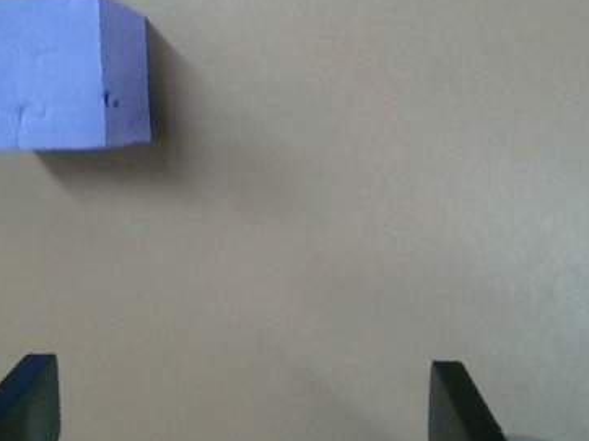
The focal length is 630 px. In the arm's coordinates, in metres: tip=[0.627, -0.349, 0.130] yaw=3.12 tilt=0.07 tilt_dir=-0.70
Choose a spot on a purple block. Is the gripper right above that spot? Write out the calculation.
Purple block: at (46, 64)
Going straight down, the gripper lands at: (279, 273)
Error right in the image: about -0.080 m
Error up in the image: about 0.094 m
Image right, in the arm's axes = (cos(yaw), sin(yaw)) = (cos(3.12), sin(3.12)) = (-1.000, 0.022)
Image up, in the arm's axes = (-sin(yaw), cos(yaw)) = (-0.022, -1.000)
Move = error right * image right + error up * image up = -0.080 * (-1.000, 0.022) + 0.094 * (-0.022, -1.000) = (0.078, -0.096) m
Goal = tip + move = (0.627, -0.349) + (0.078, -0.096) = (0.705, -0.445) m
Length of the move = sqrt(0.078^2 + (-0.096)^2) = 0.124 m
Lined up (within 0.02 m)? 0.124 >= 0.02, so no
